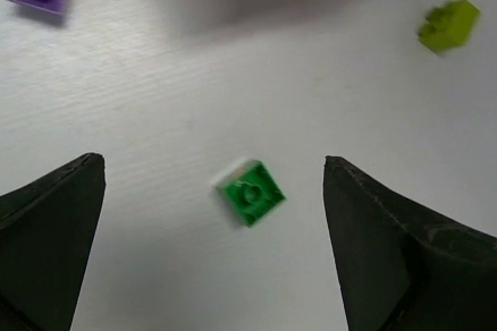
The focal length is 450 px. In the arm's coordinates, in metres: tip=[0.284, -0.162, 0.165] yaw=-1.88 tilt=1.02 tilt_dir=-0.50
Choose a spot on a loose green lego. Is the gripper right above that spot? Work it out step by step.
Loose green lego: at (250, 192)
Spot straight below the gripper: (154, 163)
Offset right in the image ~ 0.062 m
Offset up in the image ~ -0.019 m
Image right, in the arm's axes = (cos(yaw), sin(yaw)) = (cos(-1.88), sin(-1.88)) = (-0.304, -0.953)
Image up, in the arm's axes = (-sin(yaw), cos(yaw)) = (0.953, -0.304)
Move = offset right * image right + offset up * image up = 0.062 * (-0.304, -0.953) + (-0.019) * (0.953, -0.304) = (-0.037, -0.053) m
New position = tip + move = (0.284, -0.162) + (-0.037, -0.053) = (0.247, -0.215) m
Length of the move = sqrt((-0.037)**2 + (-0.053)**2) = 0.065 m
Lined up (within 0.02 m)? 0.065 >= 0.02, so no
